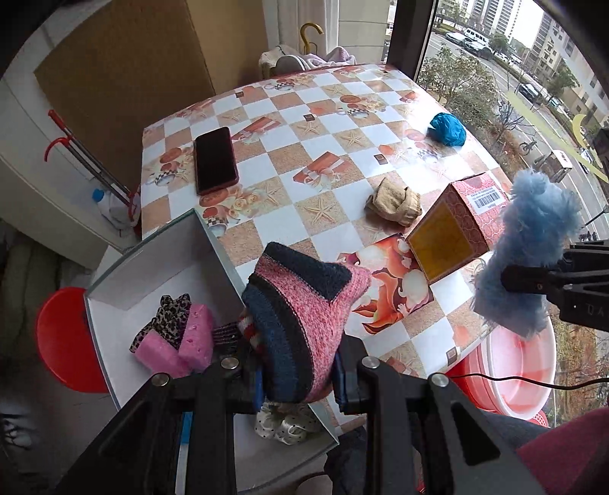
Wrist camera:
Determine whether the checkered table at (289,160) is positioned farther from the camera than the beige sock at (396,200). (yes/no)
Yes
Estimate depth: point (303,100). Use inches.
About 17.9 inches
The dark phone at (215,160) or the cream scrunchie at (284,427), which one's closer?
The cream scrunchie
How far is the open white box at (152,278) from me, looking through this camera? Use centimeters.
About 28.8 centimeters
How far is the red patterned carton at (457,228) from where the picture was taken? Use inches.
About 7.9 inches
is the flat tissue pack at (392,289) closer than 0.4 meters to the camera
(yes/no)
Yes
